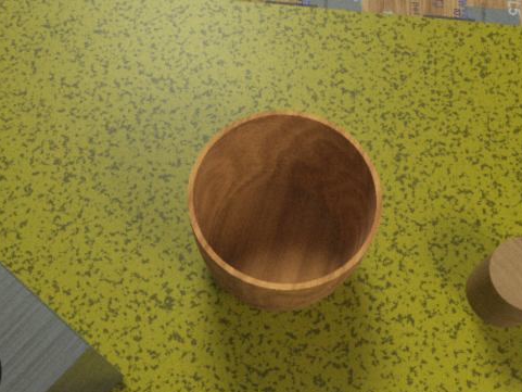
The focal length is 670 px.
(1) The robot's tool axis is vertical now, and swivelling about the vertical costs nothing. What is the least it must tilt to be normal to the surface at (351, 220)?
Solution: roughly 82°
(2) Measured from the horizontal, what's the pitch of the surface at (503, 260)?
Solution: roughly 0°
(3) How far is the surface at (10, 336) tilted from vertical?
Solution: roughly 90°
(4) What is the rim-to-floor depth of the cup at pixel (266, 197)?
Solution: roughly 54 millimetres
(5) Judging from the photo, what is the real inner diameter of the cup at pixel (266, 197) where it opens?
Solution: roughly 68 millimetres
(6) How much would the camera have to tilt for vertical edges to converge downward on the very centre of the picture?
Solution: roughly 23°
